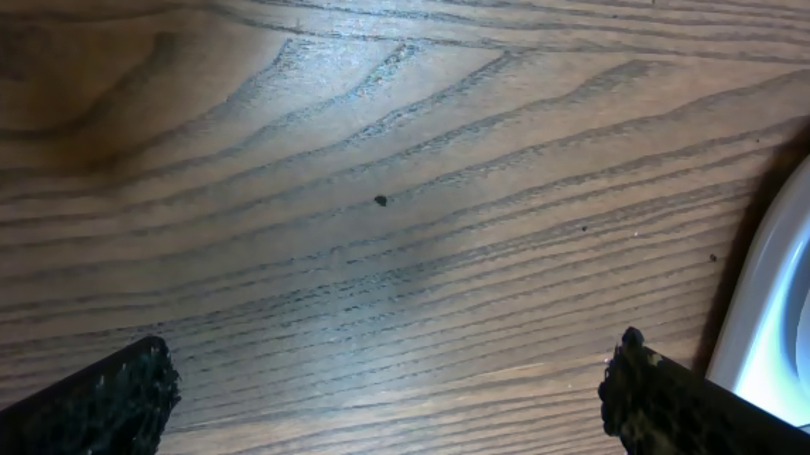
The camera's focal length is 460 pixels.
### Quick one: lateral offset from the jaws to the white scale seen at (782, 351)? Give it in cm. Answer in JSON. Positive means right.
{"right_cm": 16.9}

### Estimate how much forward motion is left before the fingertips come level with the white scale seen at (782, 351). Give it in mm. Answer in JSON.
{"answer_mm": 80}

